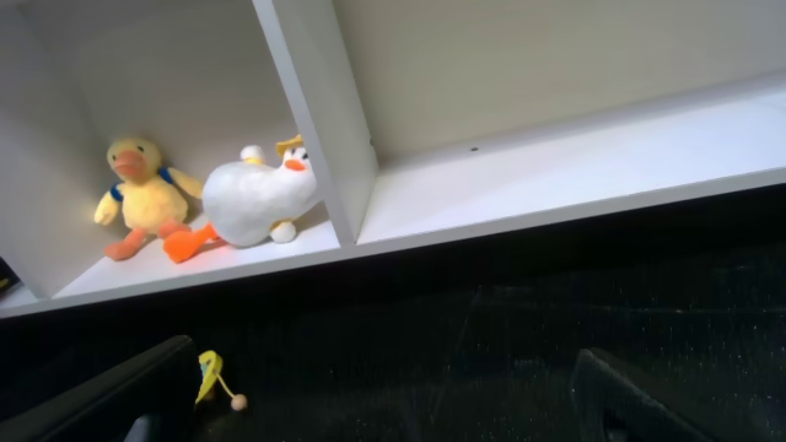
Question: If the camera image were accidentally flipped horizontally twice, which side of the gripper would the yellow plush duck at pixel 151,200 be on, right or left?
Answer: left

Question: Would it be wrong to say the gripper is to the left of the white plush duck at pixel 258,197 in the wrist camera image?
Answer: yes

